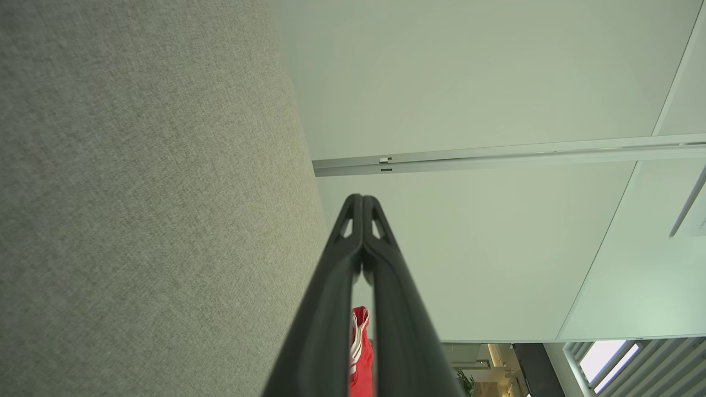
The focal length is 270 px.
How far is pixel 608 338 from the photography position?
119.1 centimetres

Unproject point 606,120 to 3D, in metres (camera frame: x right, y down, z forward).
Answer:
(0.684, -0.182, 0.704)

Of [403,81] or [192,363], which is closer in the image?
[192,363]

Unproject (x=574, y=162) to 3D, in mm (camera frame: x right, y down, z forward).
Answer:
(648, -73, 776)

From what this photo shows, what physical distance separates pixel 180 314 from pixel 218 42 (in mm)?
201

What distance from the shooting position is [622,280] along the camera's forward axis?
101.4 centimetres

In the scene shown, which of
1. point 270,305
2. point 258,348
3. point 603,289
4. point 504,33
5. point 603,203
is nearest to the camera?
point 258,348

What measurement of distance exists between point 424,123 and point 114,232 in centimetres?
71.2

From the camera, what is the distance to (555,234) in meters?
0.923

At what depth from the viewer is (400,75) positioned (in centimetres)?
67.1

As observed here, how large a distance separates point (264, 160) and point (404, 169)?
606 mm

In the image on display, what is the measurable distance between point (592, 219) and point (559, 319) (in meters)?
0.584

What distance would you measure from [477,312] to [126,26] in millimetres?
1386

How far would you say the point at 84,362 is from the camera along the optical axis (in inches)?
4.52

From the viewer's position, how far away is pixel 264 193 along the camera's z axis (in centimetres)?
26.8

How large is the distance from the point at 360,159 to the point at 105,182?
0.705 metres

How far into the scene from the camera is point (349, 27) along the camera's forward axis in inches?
24.40

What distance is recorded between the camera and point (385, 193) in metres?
0.877

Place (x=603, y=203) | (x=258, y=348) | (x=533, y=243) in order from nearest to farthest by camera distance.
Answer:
1. (x=258, y=348)
2. (x=603, y=203)
3. (x=533, y=243)

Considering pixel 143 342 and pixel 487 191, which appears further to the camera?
pixel 487 191

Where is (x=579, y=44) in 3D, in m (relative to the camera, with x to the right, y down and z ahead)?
(0.530, -0.336, 0.611)

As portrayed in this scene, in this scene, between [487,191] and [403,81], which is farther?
[487,191]

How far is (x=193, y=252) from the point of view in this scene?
0.582 ft
